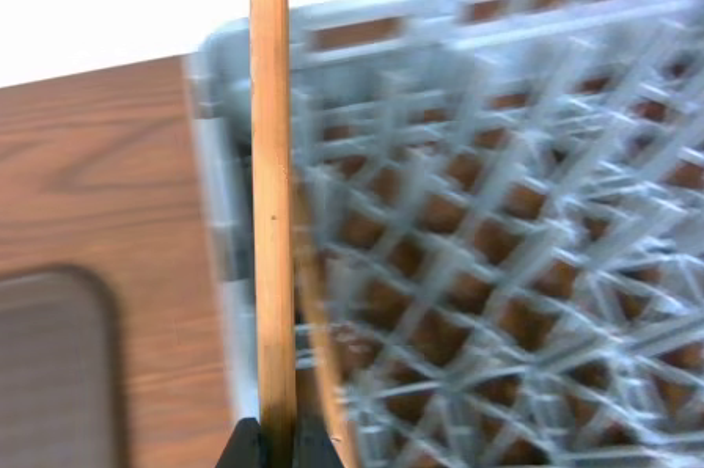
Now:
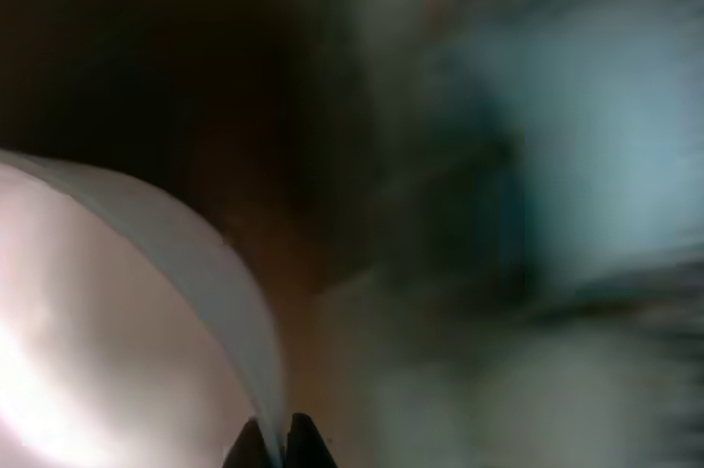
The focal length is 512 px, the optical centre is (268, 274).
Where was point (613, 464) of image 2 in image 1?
out of view
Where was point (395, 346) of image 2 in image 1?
out of view
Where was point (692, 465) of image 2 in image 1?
out of view
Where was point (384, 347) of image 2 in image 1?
out of view
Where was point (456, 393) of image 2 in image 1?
out of view
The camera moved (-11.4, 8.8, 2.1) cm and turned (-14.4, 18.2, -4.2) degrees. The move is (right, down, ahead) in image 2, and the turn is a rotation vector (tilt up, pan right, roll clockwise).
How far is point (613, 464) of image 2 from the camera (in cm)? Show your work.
In image 1: out of view, so can't triangulate
Depth ≈ 28.0 cm
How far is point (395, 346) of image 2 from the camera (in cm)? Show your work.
In image 1: out of view, so can't triangulate
Depth ≈ 27.3 cm
